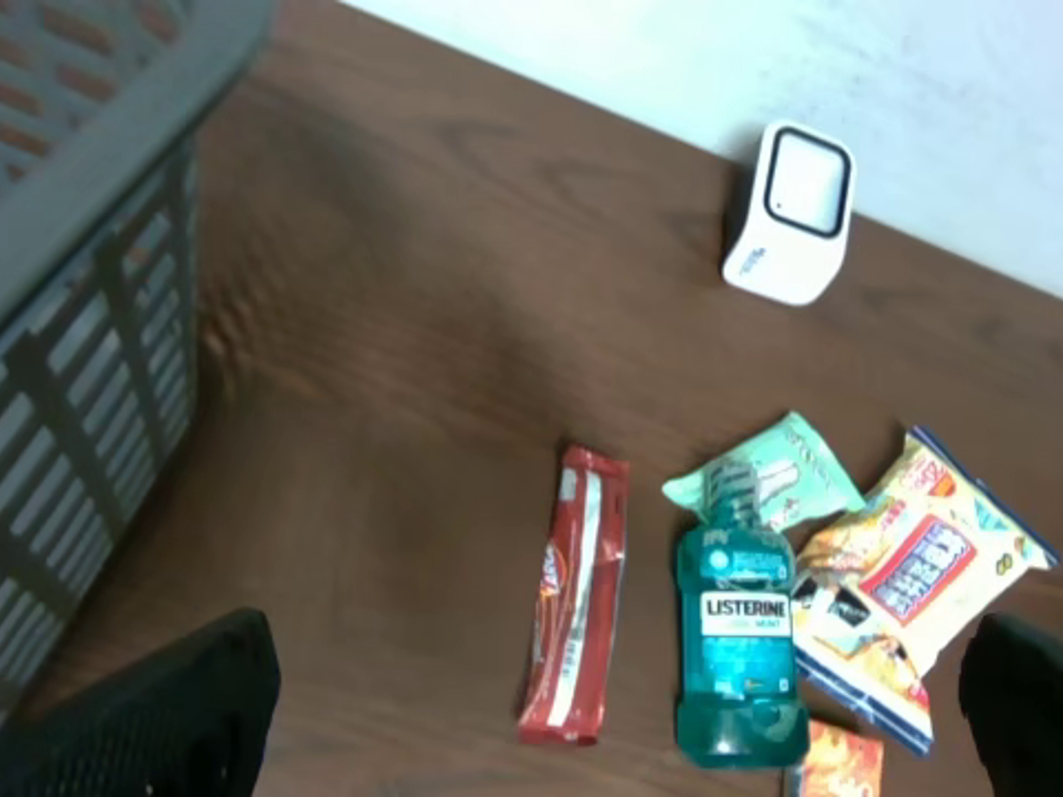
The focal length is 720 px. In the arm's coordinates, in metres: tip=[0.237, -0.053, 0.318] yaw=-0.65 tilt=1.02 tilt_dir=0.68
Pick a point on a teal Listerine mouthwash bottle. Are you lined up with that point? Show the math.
Teal Listerine mouthwash bottle: pixel (740, 716)
Going straight down, the gripper lands at: (376, 760)
Offset right in the picture ≈ 0.188 m
Offset up in the picture ≈ 0.026 m
Picture right, in the arm's axes = (cos(yaw), sin(yaw)) = (cos(-0.65), sin(-0.65)) = (0.796, -0.605)
Picture up, in the arm's axes = (-sin(yaw), cos(yaw)) = (0.605, 0.796)
Move = offset right × picture right + offset up × picture up = 0.188 × (0.796, -0.605) + 0.026 × (0.605, 0.796) = (0.165, -0.093) m
New position = tip + move = (0.237, -0.053) + (0.165, -0.093) = (0.402, -0.146) m
Length of the move = √(0.165² + (-0.093)²) = 0.189 m
Lined up (within 0.02 m)? 0.189 ≥ 0.02, so no
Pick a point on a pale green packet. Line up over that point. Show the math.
Pale green packet: pixel (776, 485)
Going straight down, the gripper lands at: (376, 760)
Offset right in the picture ≈ 0.228 m
Offset up in the picture ≈ 0.171 m
Picture right, in the arm's axes = (cos(yaw), sin(yaw)) = (cos(-0.65), sin(-0.65)) = (0.796, -0.605)
Picture up, in the arm's axes = (-sin(yaw), cos(yaw)) = (0.605, 0.796)
Move = offset right × picture right + offset up × picture up = 0.228 × (0.796, -0.605) + 0.171 × (0.605, 0.796) = (0.285, -0.002) m
New position = tip + move = (0.237, -0.053) + (0.285, -0.002) = (0.522, -0.055) m
Length of the move = √(0.285² + (-0.002)²) = 0.285 m
Lined up already (within 0.02 m)? 0.285 ≥ 0.02, so no
